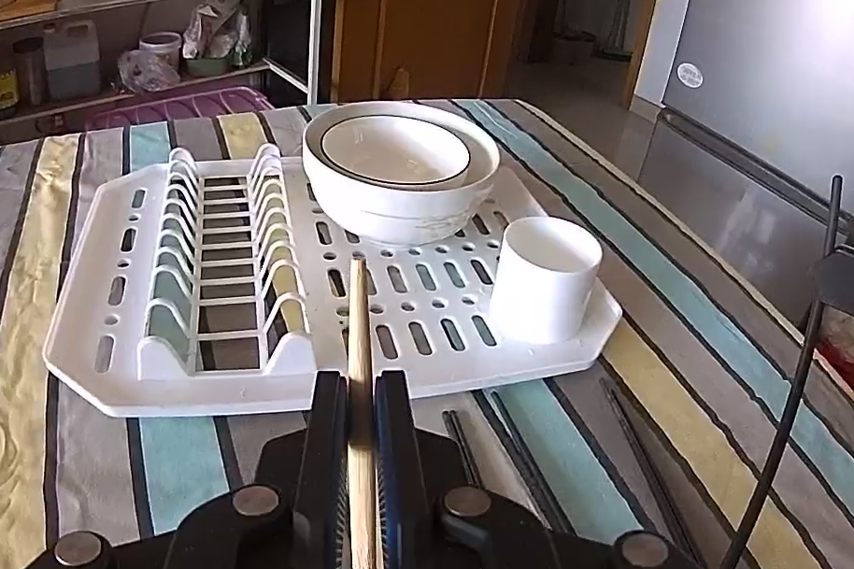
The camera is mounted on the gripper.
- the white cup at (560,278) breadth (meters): 0.06
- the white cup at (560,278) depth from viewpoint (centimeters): 34
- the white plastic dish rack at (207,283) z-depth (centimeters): 40
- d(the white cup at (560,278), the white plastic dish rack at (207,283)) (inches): 10
